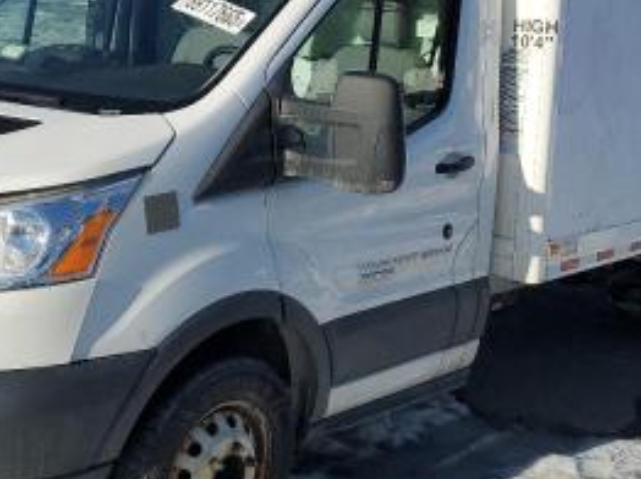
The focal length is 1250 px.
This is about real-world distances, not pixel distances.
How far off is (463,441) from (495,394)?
2.65 feet

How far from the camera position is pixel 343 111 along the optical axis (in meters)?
3.87

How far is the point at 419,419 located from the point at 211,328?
248cm

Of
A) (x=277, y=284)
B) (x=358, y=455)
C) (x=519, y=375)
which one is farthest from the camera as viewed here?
(x=519, y=375)

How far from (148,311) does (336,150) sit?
30.8 inches

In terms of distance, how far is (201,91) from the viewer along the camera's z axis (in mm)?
3912

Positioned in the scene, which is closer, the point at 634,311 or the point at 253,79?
the point at 253,79

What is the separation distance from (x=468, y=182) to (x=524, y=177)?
294mm

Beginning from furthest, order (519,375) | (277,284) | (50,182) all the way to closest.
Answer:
1. (519,375)
2. (277,284)
3. (50,182)

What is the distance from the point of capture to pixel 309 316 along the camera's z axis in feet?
14.1

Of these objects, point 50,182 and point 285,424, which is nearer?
point 50,182

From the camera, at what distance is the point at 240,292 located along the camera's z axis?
3.96 metres

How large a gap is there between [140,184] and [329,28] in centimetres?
103

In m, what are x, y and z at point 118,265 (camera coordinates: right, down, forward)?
(-0.58, 0.07, 3.59)

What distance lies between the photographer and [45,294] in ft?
11.4

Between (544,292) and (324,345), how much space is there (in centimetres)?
487

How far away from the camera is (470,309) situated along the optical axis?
5.09m

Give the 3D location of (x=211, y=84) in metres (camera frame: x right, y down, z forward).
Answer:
(-0.35, -0.50, 3.94)

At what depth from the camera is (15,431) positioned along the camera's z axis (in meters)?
3.48

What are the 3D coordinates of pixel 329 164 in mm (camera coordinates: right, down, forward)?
(27, -240, 3980)

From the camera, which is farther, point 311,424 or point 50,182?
point 311,424

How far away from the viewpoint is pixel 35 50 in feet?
14.5

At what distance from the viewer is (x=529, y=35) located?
494 centimetres
